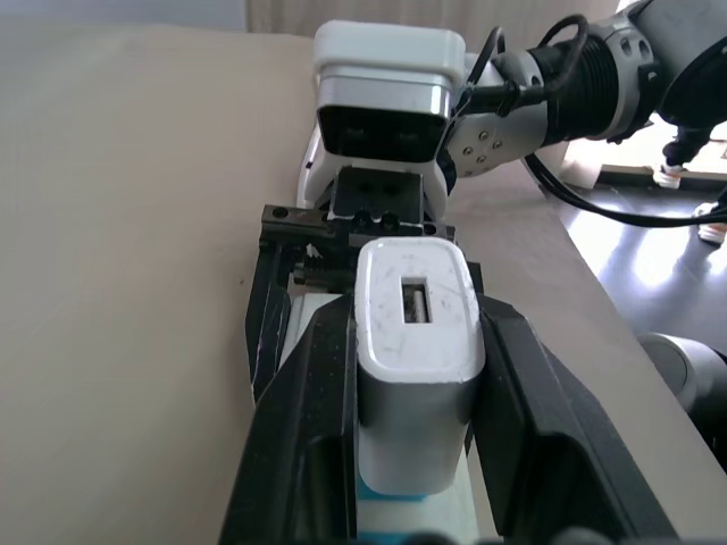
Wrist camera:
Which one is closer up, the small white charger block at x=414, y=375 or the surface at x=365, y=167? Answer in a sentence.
Between the small white charger block at x=414, y=375 and the surface at x=365, y=167, the one more in the foreground is the small white charger block at x=414, y=375.
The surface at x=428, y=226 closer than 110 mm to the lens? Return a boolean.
false
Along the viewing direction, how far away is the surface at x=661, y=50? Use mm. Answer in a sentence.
Measured from the camera, the surface at x=661, y=50 is 241 mm away.
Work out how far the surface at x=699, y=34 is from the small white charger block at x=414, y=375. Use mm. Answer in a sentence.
The estimated distance from the small white charger block at x=414, y=375 to the surface at x=699, y=34 is 270 mm.
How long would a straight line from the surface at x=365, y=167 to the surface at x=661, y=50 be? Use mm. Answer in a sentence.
The 3D distance between the surface at x=365, y=167 and the surface at x=661, y=50 comes to 190 mm.
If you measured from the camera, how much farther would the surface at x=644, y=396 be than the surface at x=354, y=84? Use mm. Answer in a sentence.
The surface at x=644, y=396 is more remote from the camera than the surface at x=354, y=84 by 62 mm.
